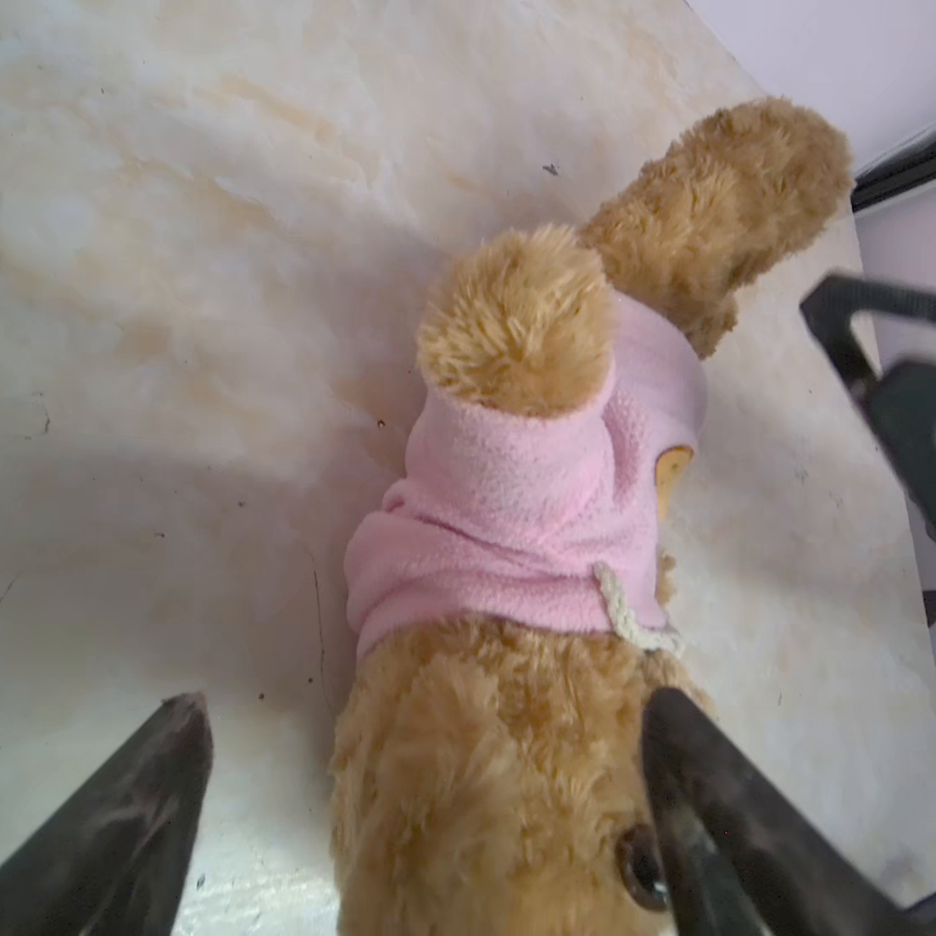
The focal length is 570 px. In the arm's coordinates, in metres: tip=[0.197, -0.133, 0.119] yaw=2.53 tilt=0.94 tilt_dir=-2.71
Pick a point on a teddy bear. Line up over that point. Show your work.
Teddy bear: pixel (509, 566)
Spot straight below the gripper: (212, 668)
Error right in the image ≈ 0.053 m
Error up in the image ≈ 0.027 m
Image right, in the arm's axes = (cos(yaw), sin(yaw)) = (cos(2.53), sin(2.53)) = (-0.819, 0.574)
Image up, in the arm's axes = (-sin(yaw), cos(yaw)) = (-0.574, -0.819)
Move = error right · image right + error up · image up = 0.053 · (-0.819, 0.574) + 0.027 · (-0.574, -0.819) = (-0.059, 0.008) m
New position = tip + move = (0.197, -0.133) + (-0.059, 0.008) = (0.138, -0.125) m
Length of the move = √((-0.059)² + 0.008²) = 0.060 m
Lined up to begin with (within 0.02 m)? 0.060 ≥ 0.02, so no
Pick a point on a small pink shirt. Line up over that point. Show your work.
Small pink shirt: pixel (526, 499)
Spot straight below the gripper: (212, 668)
Error right in the image ≈ 0.048 m
Error up in the image ≈ 0.042 m
Image right, in the arm's axes = (cos(yaw), sin(yaw)) = (cos(2.53), sin(2.53)) = (-0.819, 0.574)
Image up, in the arm's axes = (-sin(yaw), cos(yaw)) = (-0.574, -0.819)
Move = error right · image right + error up · image up = 0.048 · (-0.819, 0.574) + 0.042 · (-0.574, -0.819) = (-0.063, -0.007) m
New position = tip + move = (0.197, -0.133) + (-0.063, -0.007) = (0.134, -0.140) m
Length of the move = √((-0.063)² + (-0.007)²) = 0.063 m
Lined up to begin with (within 0.02 m)? 0.063 ≥ 0.02, so no
